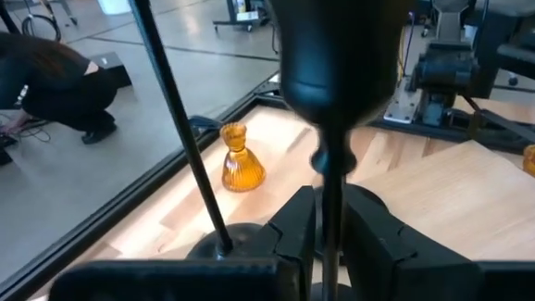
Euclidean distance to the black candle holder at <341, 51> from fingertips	0.059 m
